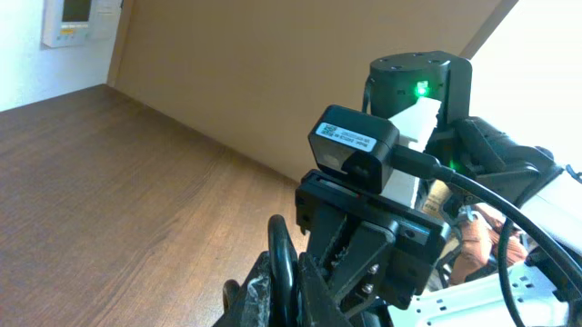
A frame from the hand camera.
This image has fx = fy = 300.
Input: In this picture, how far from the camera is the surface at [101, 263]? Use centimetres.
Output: 44.7 centimetres from the camera.
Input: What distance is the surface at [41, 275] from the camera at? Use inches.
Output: About 15.6 inches.
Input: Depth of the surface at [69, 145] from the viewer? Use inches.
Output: Around 24.1 inches.
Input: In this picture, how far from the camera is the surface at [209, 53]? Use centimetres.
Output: Around 81.2 centimetres.
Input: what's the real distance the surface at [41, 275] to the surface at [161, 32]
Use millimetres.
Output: I'd say 657 millimetres.
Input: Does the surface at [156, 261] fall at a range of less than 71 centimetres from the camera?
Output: Yes
